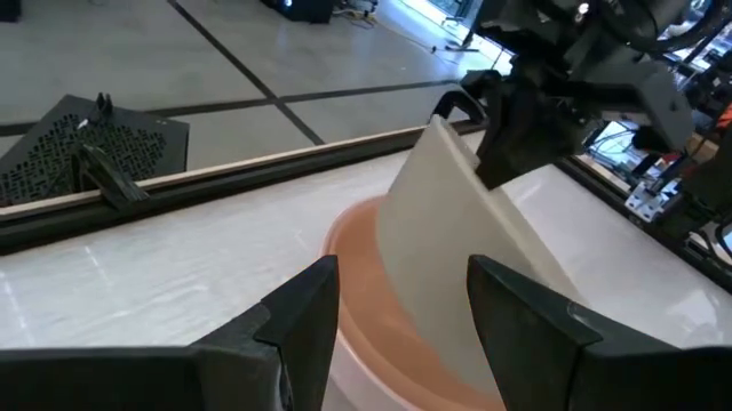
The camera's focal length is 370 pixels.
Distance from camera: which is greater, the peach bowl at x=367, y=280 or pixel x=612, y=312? The more distant is pixel x=612, y=312.
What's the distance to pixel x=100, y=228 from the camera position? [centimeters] I'd say 27.3 centimeters.
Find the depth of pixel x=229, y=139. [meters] 1.741 meters or so.
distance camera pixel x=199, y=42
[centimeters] Somewhere near 241.6 centimeters.
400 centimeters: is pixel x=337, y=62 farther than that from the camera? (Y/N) N
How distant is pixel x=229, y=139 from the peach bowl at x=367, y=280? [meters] That's roughly 1.637 meters.
